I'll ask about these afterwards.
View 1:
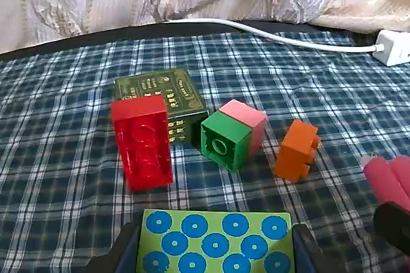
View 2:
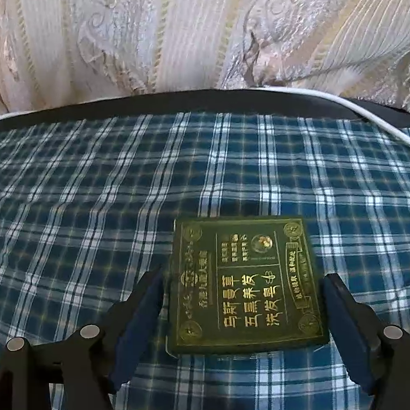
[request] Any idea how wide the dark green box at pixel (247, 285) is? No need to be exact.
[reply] Close to 65 millimeters.
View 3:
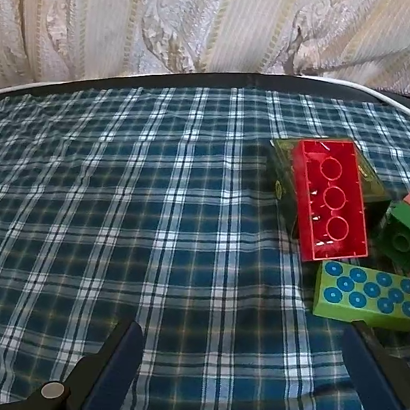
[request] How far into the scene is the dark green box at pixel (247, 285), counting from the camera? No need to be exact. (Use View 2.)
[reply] Maybe 113 millimeters.
